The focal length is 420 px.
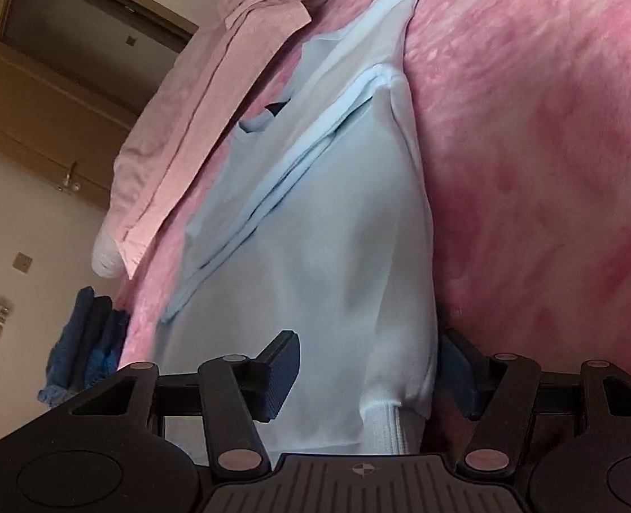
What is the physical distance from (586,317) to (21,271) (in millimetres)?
2136

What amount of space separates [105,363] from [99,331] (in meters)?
0.073

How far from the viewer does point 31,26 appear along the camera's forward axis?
2612 mm

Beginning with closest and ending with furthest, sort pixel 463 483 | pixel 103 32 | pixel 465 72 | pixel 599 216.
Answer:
pixel 463 483
pixel 599 216
pixel 465 72
pixel 103 32

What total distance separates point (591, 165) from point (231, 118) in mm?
698

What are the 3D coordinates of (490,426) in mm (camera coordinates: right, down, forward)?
(29, 30, 64)

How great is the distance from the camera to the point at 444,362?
0.116 m

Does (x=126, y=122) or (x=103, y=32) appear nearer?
(x=126, y=122)

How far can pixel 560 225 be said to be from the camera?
131mm

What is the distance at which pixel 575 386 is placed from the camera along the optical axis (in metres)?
0.074

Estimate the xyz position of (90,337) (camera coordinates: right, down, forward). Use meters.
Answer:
(-0.512, 0.184, 0.849)

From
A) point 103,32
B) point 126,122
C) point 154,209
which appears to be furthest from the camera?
point 103,32

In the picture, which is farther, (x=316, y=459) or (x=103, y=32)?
(x=103, y=32)

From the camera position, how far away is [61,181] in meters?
1.825

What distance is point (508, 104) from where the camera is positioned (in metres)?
0.181

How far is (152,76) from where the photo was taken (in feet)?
10.193

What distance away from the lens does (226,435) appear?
0.219 ft

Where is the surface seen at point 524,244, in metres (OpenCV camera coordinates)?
(0.076, -0.004, 0.142)

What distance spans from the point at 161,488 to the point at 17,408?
2006mm

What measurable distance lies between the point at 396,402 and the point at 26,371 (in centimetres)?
197.7

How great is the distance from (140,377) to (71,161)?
2.236 meters

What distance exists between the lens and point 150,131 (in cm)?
91.6

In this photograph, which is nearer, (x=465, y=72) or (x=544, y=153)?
(x=544, y=153)
